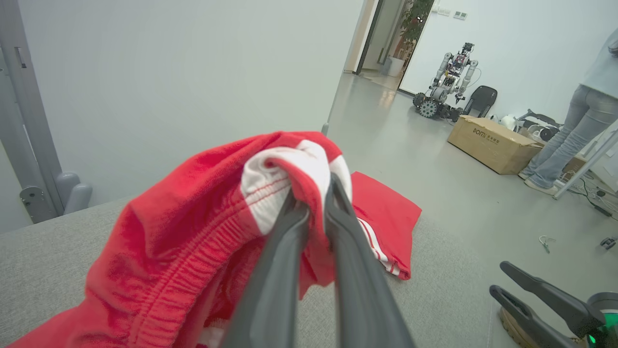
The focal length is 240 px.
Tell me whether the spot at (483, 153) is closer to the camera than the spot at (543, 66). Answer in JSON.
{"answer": true}
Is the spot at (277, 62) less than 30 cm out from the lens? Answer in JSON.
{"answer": false}
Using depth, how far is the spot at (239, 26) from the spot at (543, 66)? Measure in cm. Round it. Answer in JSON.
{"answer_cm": 346}
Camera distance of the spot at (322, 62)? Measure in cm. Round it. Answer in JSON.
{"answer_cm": 93}
